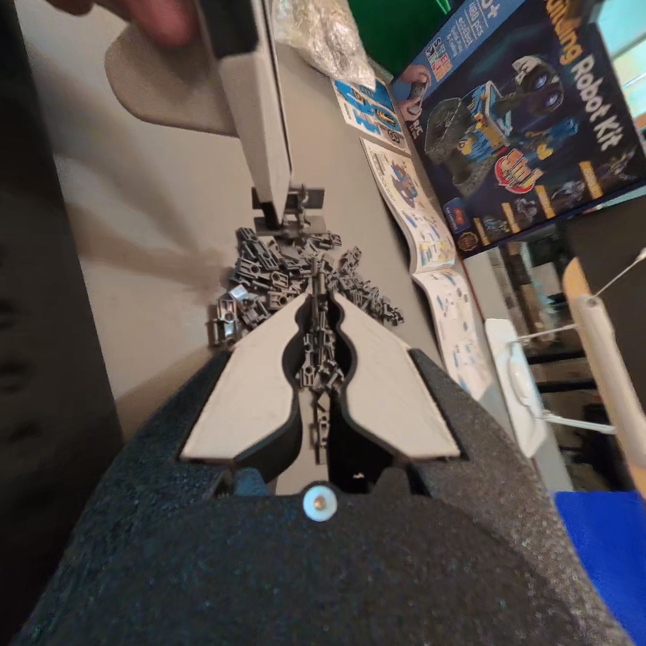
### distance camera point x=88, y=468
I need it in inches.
3.9 inches

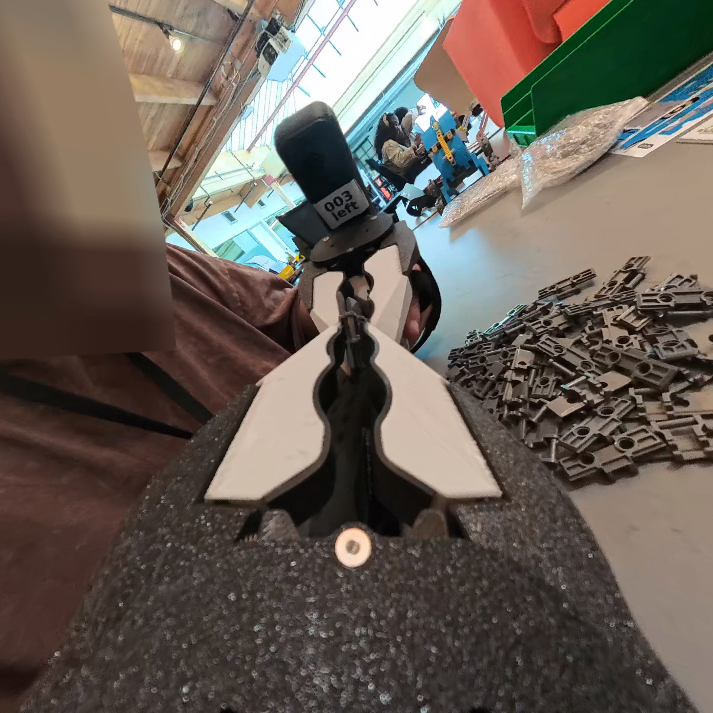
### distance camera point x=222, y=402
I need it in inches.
12.9 inches

